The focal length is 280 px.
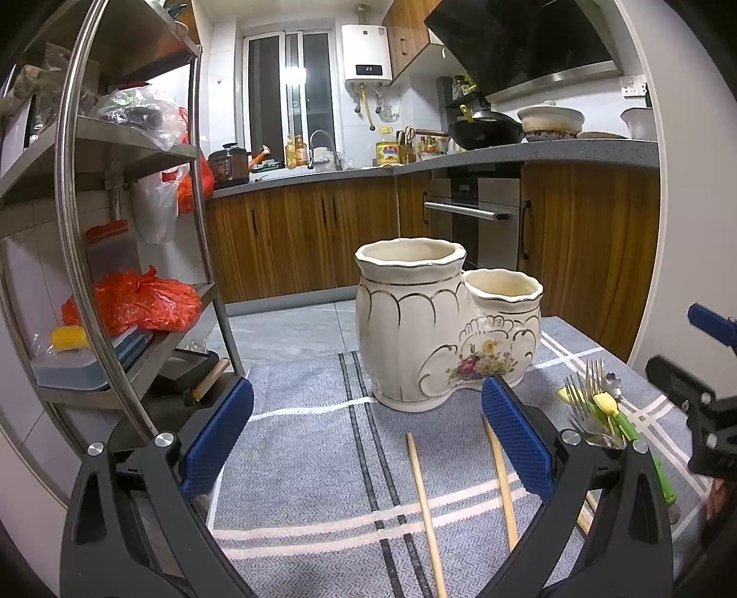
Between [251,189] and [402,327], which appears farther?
[251,189]

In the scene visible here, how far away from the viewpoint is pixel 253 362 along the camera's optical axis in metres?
1.199

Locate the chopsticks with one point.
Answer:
(426, 511)

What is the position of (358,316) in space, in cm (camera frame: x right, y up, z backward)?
(-0.5, -1.1, -22.0)

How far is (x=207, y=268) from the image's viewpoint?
78.4 cm

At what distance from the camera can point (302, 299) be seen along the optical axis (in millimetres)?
1714

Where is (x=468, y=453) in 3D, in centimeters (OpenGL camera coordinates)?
(7.8, -11.4, -18.2)

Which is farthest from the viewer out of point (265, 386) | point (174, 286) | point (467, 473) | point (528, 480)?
point (174, 286)

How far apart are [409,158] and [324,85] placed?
986 millimetres

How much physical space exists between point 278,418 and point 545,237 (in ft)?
2.092

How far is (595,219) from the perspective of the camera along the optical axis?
38.9 centimetres

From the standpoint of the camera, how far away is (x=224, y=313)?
33.80 inches

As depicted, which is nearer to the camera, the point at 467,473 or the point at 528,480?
the point at 528,480

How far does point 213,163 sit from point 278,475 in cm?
177.2

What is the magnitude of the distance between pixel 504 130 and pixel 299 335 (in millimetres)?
1360

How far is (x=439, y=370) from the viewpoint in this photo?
0.673ft

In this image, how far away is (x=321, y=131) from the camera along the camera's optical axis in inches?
67.85

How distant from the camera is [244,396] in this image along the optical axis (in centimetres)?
9.9
